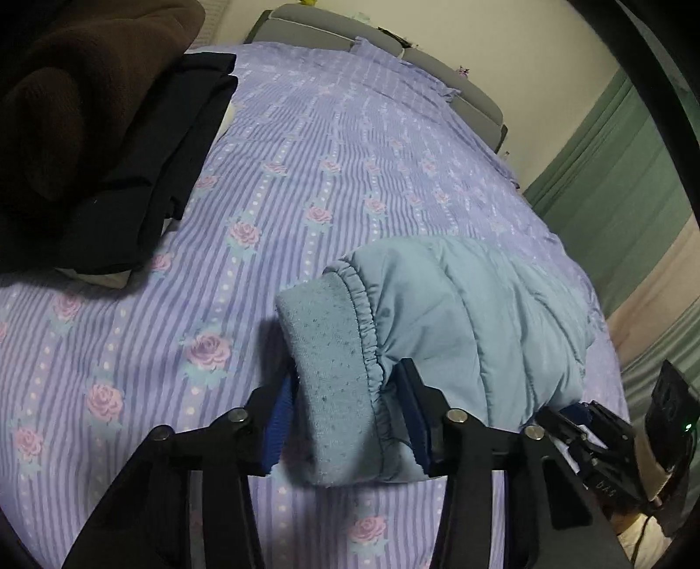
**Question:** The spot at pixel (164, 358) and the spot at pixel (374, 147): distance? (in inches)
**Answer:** About 15 in.

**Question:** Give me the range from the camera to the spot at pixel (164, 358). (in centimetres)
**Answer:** Maybe 11 cm.

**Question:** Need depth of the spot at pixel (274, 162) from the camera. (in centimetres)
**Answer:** The depth is 23 cm.

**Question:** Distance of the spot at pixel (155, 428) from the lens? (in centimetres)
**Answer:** 6 cm or so.

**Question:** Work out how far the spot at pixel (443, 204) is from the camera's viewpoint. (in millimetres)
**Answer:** 328 mm.

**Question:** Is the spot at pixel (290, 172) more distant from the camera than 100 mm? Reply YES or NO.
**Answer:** YES

